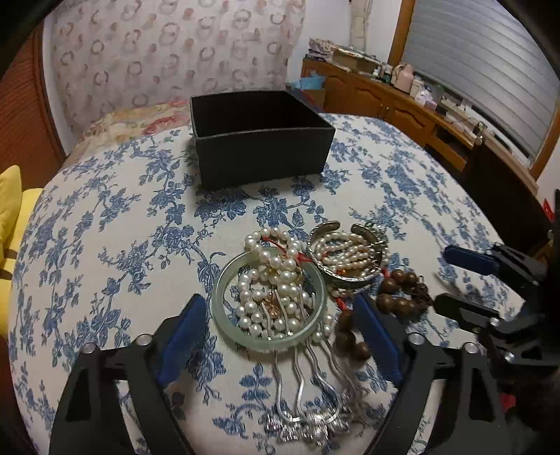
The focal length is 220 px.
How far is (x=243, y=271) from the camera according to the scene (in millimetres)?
147

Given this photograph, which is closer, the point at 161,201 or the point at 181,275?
the point at 181,275

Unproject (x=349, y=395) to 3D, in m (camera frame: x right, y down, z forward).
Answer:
(0.043, 0.098, 0.102)

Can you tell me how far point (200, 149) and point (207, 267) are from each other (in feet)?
0.295

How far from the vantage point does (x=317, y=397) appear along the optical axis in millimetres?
102

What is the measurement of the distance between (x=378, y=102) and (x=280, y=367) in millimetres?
1651

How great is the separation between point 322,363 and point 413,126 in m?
1.450

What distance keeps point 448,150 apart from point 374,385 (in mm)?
1328

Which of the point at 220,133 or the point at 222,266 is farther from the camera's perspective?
the point at 220,133

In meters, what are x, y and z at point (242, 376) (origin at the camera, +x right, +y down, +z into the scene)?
(-0.022, 0.081, 0.107)

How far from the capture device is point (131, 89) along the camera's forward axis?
1.182 meters

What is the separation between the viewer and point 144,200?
0.176m

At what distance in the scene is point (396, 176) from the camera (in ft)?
0.826

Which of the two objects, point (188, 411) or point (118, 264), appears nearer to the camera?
point (188, 411)

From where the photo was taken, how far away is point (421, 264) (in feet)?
0.560

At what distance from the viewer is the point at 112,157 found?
0.706ft

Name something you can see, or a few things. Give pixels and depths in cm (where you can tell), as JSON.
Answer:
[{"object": "silver cuff bracelet", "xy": [350, 277]}, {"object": "bed", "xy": [105, 217], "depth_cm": 15.8}, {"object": "pale green jade bangle", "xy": [224, 315]}]

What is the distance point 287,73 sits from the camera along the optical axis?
172.4cm
